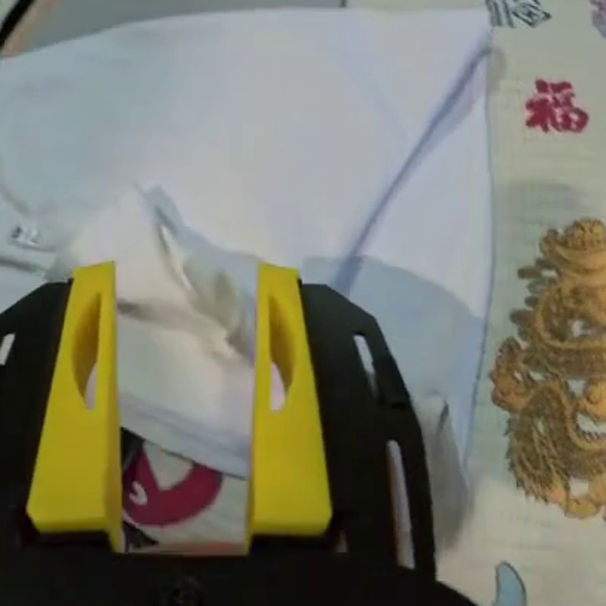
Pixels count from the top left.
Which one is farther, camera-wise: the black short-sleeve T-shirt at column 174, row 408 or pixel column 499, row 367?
I can't tell, because I don't see any black short-sleeve T-shirt.
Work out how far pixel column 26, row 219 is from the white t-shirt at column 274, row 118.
about 38 centimeters
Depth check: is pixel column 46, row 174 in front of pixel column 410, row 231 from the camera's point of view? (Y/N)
N
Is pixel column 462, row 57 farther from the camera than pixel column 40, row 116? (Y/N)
N
